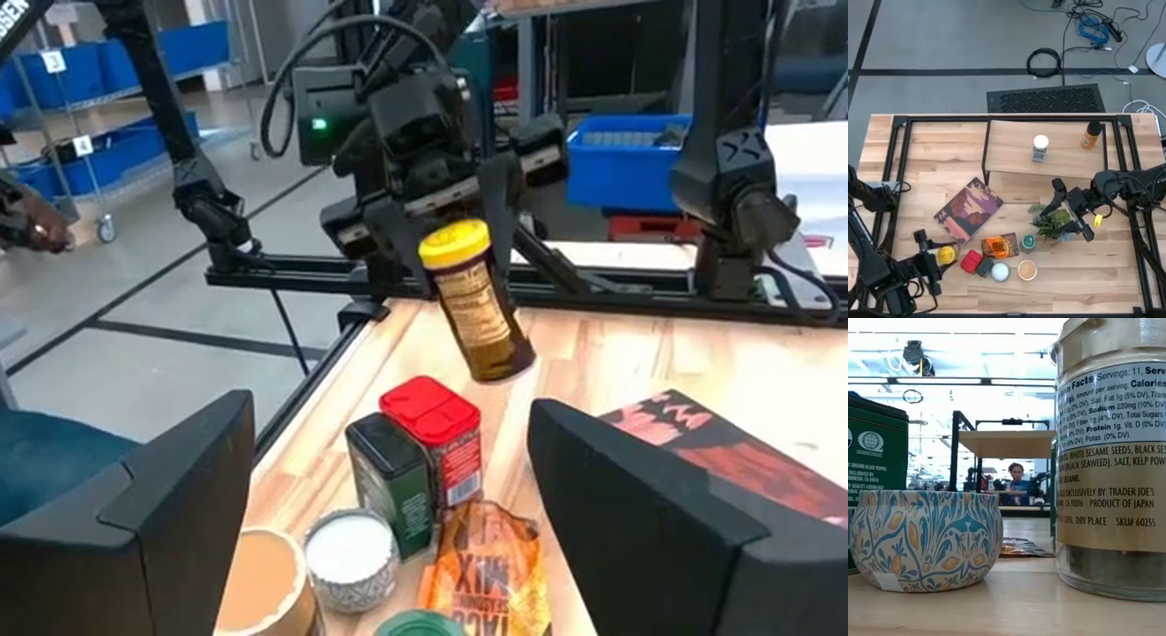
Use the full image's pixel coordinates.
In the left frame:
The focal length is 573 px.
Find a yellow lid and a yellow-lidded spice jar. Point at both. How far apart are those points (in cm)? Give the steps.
Yellow lid: pixel (454, 242), depth ≈ 36.9 cm
Yellow-lidded spice jar: pixel (475, 304), depth ≈ 38.0 cm
Gap in the image plane ≈ 4.3 cm
Depth gap = 38.0 - 36.9 = 1.1 cm
Straight-line distance = sqrt(gap in the image plane^2 + depth gap^2) = sqrt(4.3^2 + 1.1^2) = 4.4 cm
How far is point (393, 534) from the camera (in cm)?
36.8
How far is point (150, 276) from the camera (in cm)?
282.2
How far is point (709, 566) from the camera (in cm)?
6.2
